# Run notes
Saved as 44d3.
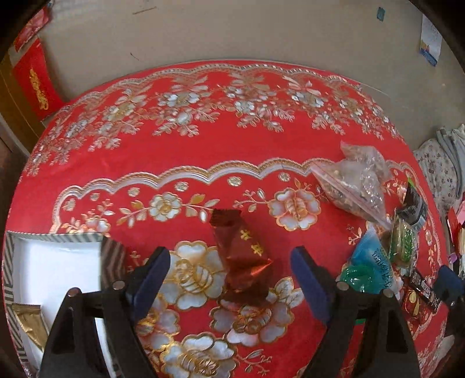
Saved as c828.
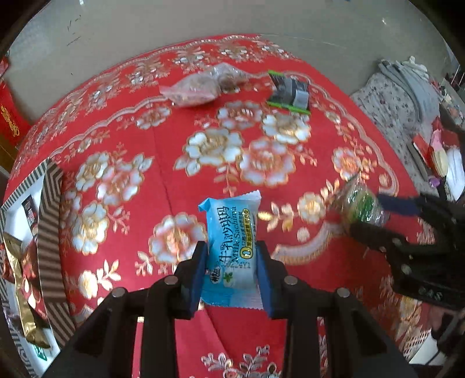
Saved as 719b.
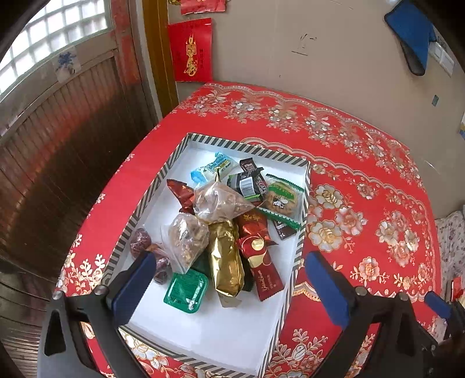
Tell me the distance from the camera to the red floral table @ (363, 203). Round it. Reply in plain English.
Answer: The red floral table @ (363, 203) sits about 28 centimeters away.
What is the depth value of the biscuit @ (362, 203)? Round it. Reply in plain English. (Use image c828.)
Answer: Looks like 13 centimeters.
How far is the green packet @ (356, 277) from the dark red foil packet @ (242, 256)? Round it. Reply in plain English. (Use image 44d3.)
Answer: roughly 10 centimeters
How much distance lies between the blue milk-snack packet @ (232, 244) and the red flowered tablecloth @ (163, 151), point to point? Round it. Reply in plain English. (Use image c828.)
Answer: roughly 13 centimeters
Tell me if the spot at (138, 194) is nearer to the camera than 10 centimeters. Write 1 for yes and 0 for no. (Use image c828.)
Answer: 0
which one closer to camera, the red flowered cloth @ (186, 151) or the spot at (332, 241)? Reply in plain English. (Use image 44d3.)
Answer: The spot at (332, 241) is nearer the lens.
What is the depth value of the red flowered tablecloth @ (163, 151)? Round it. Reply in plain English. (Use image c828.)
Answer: I'd say 18 centimeters.
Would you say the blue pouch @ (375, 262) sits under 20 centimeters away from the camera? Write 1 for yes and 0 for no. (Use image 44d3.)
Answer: 1
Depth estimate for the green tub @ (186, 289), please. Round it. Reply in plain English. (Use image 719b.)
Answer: It's about 19 centimeters away.
